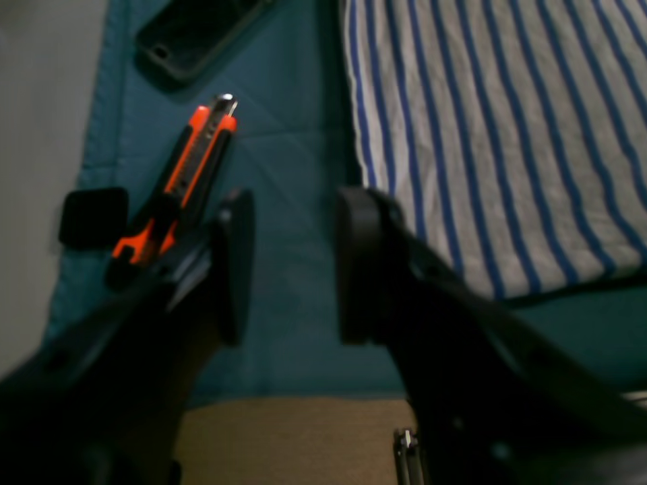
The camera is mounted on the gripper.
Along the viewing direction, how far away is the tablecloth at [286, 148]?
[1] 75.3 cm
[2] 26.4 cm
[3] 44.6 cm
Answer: 2
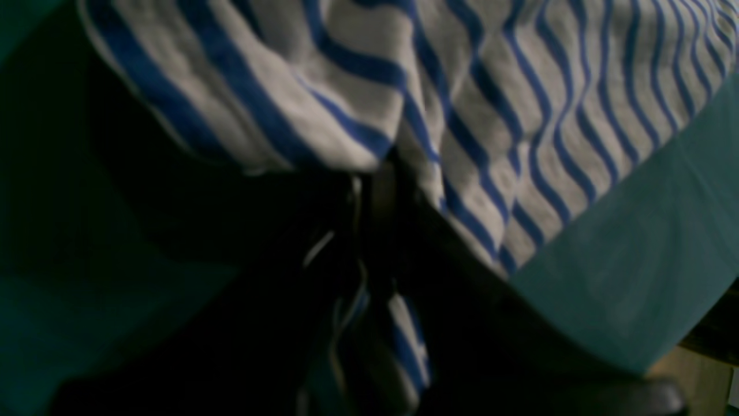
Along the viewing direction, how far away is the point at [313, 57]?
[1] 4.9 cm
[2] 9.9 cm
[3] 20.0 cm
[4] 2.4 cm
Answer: 2
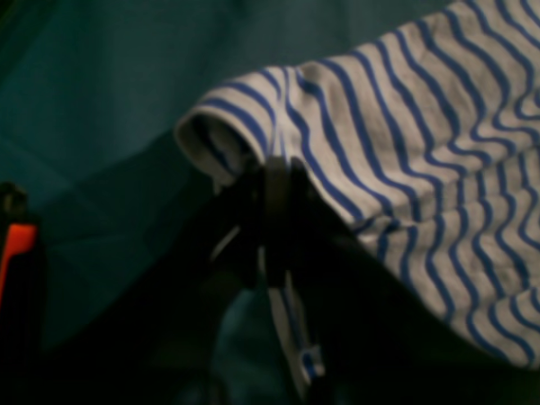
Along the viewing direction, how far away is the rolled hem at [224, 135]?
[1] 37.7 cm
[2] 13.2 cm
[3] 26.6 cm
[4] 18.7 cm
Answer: 2
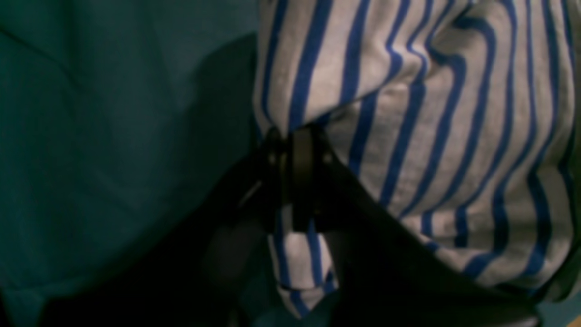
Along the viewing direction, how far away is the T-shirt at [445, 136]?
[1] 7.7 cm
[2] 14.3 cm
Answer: 2
